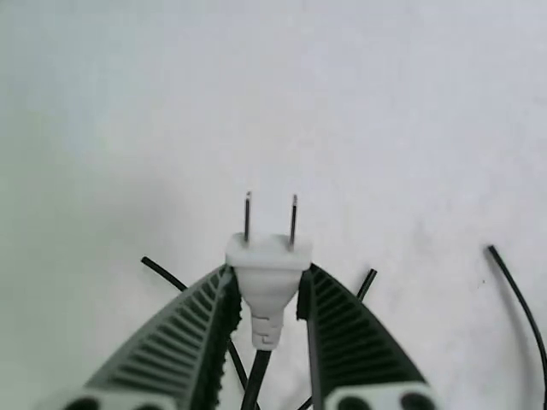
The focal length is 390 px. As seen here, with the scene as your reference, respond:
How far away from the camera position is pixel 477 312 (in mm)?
230

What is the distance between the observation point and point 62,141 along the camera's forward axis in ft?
0.807

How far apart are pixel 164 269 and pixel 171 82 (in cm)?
11.4

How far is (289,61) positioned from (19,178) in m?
0.186

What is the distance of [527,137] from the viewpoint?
0.216 metres

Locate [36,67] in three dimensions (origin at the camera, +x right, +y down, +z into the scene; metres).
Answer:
(-0.143, -0.083, 0.244)

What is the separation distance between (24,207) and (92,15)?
0.419 feet

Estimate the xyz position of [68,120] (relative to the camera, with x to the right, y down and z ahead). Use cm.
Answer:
(-12.3, -5.1, 24.5)

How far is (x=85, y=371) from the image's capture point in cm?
25.3

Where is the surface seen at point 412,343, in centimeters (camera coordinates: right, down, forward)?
(8.7, 8.5, 23.2)

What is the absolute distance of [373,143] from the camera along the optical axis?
22.6cm

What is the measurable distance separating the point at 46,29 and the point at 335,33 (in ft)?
0.579

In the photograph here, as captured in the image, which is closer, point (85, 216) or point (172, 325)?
point (172, 325)

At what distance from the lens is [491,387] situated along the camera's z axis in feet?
0.751

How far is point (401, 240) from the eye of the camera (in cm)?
23.2

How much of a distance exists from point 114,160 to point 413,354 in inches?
8.51

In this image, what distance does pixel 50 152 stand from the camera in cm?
24.7

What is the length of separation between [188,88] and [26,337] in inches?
7.65

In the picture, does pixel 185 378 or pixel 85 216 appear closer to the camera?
pixel 185 378

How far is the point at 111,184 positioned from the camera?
243 millimetres

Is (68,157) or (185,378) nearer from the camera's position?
(185,378)
